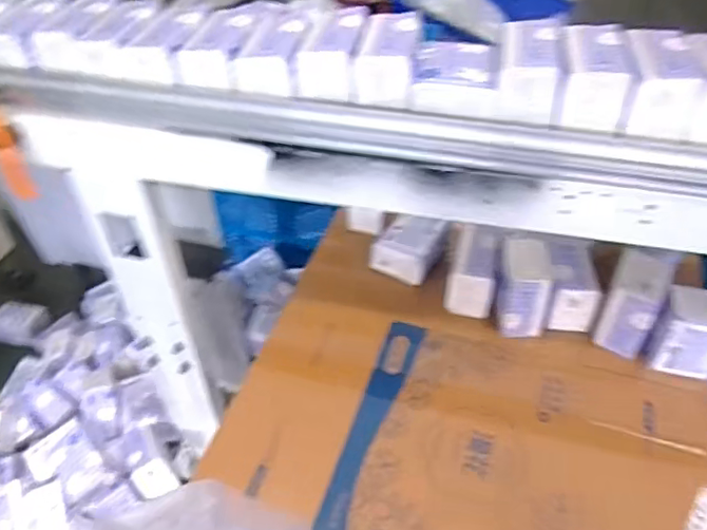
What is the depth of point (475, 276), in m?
0.91
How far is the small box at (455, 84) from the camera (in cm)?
66.9
